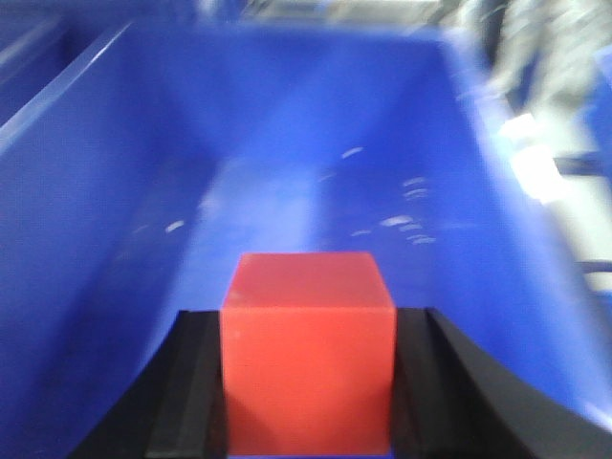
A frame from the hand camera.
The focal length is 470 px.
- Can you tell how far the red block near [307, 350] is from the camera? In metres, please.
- 0.095 metres
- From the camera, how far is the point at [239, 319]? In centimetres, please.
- 9.3 centimetres
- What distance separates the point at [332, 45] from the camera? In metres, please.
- 0.480 metres
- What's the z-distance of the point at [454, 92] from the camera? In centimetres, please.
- 42.3 centimetres
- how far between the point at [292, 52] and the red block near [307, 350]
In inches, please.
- 17.2 inches
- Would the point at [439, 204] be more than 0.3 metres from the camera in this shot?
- yes
